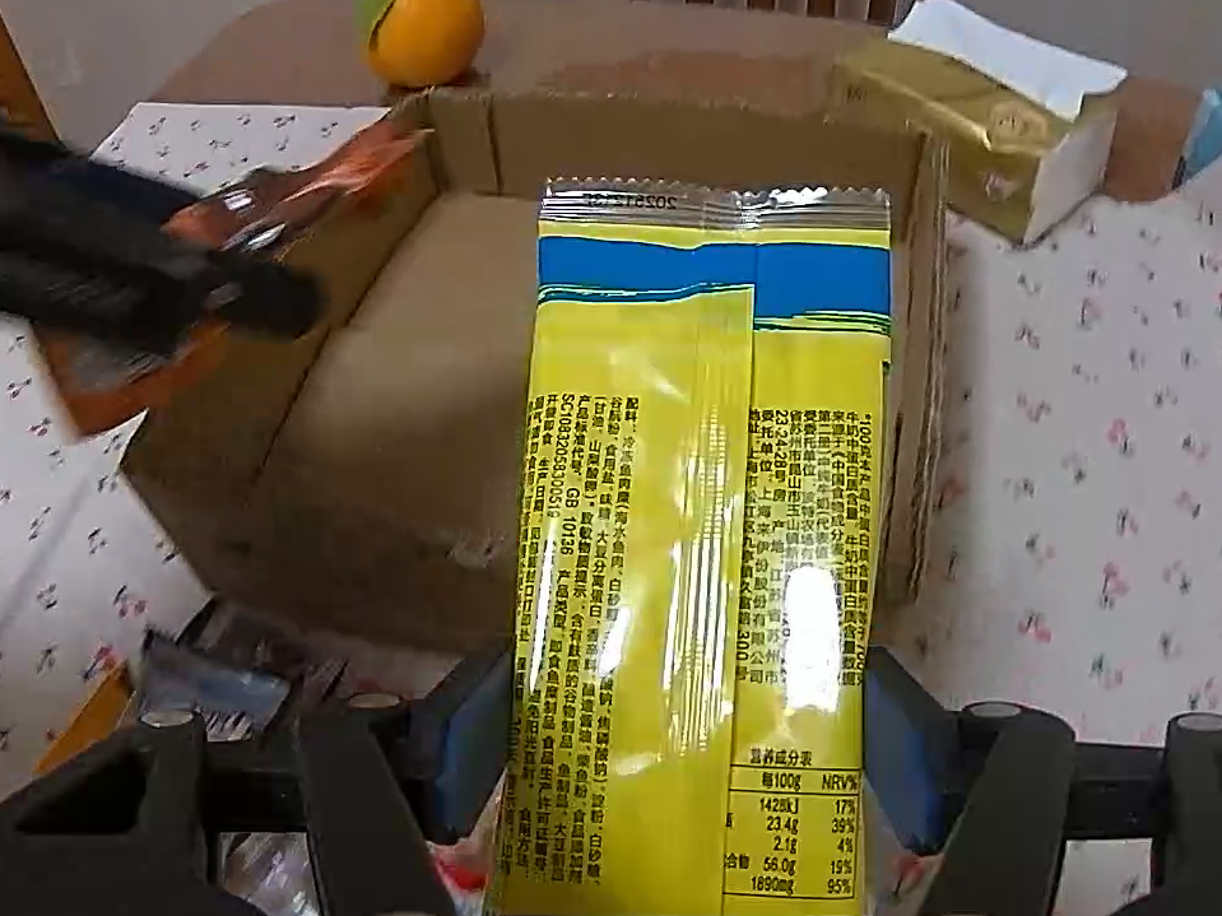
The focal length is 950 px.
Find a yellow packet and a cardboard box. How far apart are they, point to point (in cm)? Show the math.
Yellow packet: pixel (822, 245), depth: about 15.3 cm
Cardboard box: pixel (340, 474), depth: about 35.0 cm
Gap in the image plane: about 16.4 cm
Depth gap = 35.0 - 15.3 = 19.7 cm
Straight-line distance = sqrt(gap in the image plane^2 + depth gap^2) = sqrt(16.4^2 + 19.7^2) = 25.6 cm
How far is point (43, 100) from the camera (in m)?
1.635
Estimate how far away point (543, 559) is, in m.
0.139
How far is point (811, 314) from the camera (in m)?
0.150
